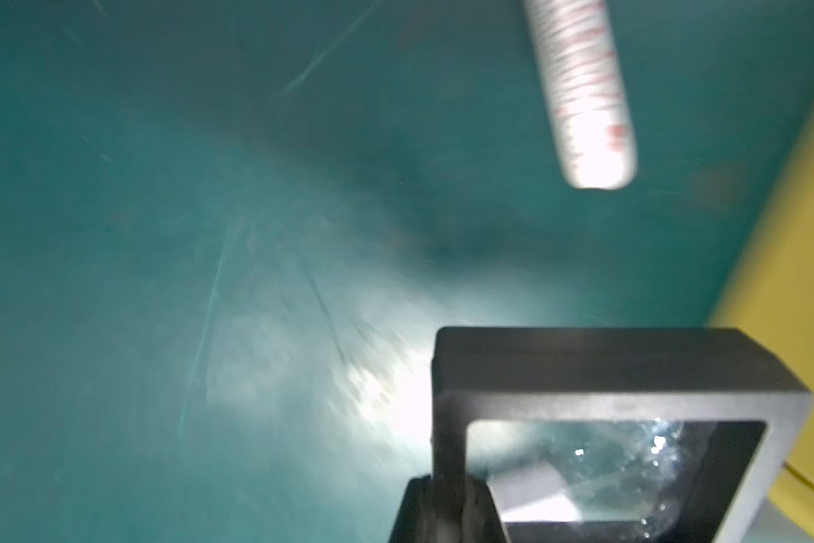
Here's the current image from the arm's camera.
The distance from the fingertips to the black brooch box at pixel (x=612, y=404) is 4.7 cm.
